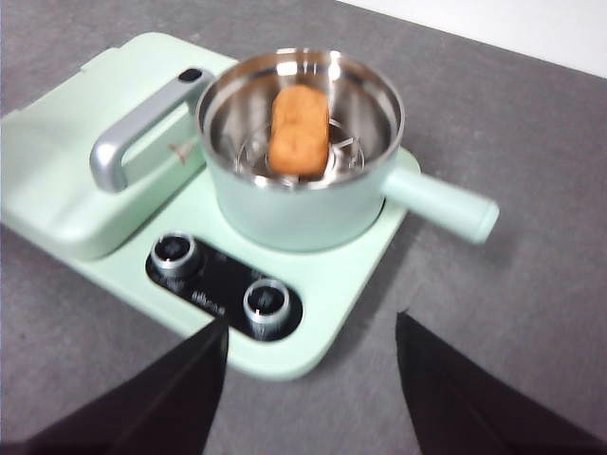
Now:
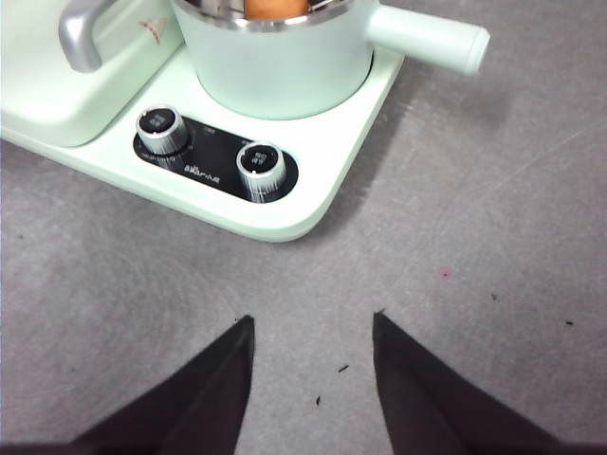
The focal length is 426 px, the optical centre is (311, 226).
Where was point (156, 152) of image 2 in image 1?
[166, 275]
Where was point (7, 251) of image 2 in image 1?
[6, 350]
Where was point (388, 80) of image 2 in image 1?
[399, 220]
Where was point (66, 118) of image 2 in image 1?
[86, 236]
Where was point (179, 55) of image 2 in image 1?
[201, 174]
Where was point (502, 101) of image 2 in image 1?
[508, 242]
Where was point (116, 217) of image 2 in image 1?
[118, 325]
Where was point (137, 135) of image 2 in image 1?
[151, 256]
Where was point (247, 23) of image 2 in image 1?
[266, 183]
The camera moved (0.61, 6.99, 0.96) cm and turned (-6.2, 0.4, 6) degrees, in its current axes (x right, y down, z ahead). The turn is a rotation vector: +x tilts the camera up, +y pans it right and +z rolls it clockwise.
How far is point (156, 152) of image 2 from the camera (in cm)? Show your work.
Match in image 1: (166, 275)
Lens distortion: small
Corrected for the turn = (166, 275) rotated by (6.2, -0.4, -6) degrees = (167, 244)
Parallax in y = 244 − 152 = 92 px
Pixels from centre = 244 − 226 = 18 px
Depth = (focal length × move down − pixels from centre × move ahead) / parallax = (426 × 6.99 − 18 × 0.96) / 92 = (2977.74 − 17.28) / 92 = 2960.46 / 92 = 32.2 cm
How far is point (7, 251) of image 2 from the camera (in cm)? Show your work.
Match in image 1: (6, 350)
Lens distortion: small
Corrected for the turn = (6, 350) rotated by (6.2, -0.4, -6) degrees = (22, 332)
Parallax in y = 332 − 251 = 81 px
Pixels from centre = 332 − 226 = 106 px
Depth = (focal length × move down − pixels from centre × move ahead) / parallax = (426 × 6.99 − 106 × 0.96) / 81 = (2977.74 − 101.76) / 81 = 2875.98 / 81 = 35.5 cm
